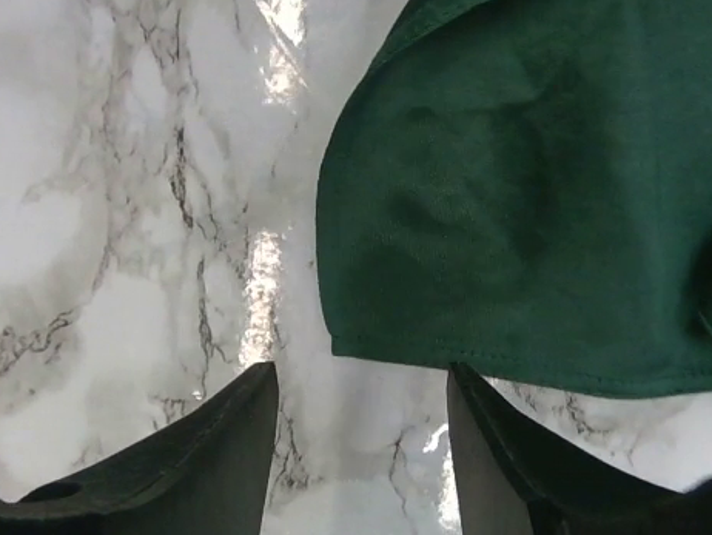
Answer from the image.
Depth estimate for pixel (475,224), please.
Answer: approximately 18.1 cm
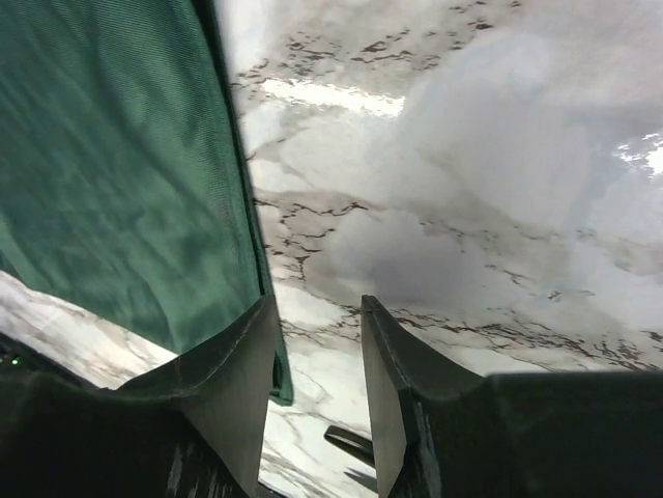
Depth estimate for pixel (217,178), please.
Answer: approximately 15.0 cm
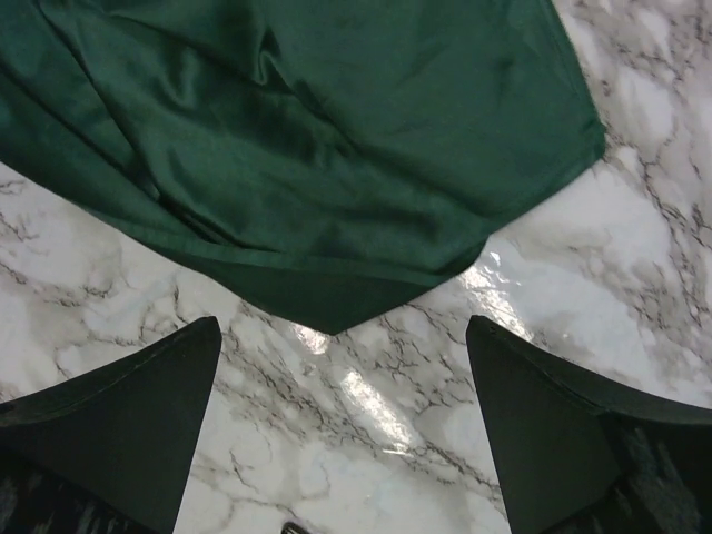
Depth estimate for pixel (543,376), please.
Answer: approximately 9.2 cm
